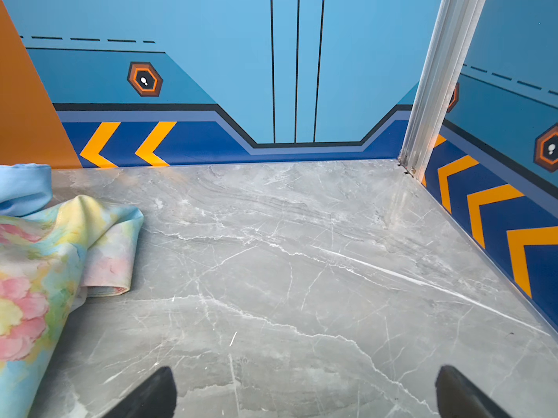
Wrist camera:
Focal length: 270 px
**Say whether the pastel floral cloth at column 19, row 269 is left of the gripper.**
yes

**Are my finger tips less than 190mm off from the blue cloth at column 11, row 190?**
no

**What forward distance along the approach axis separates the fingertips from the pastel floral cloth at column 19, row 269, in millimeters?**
83mm

